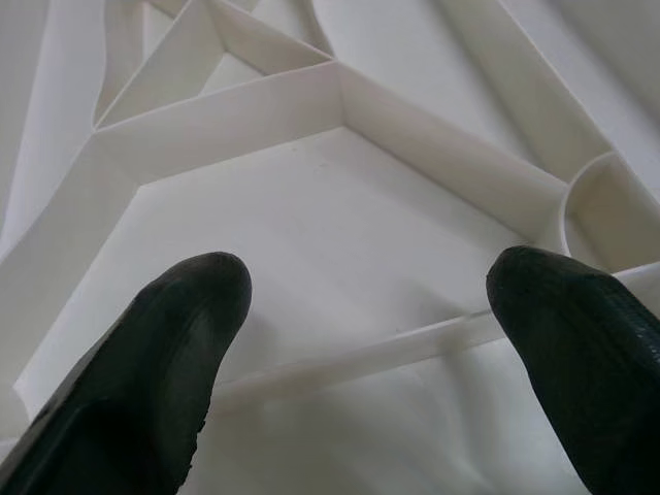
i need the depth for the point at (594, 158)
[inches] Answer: 4.9 inches.
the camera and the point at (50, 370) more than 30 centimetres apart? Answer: No.
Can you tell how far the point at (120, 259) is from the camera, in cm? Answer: 16.2 centimetres.
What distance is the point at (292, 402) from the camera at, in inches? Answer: 4.6 inches.
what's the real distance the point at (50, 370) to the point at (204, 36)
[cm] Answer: 15.9 centimetres.
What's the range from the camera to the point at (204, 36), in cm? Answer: 19.9 centimetres.
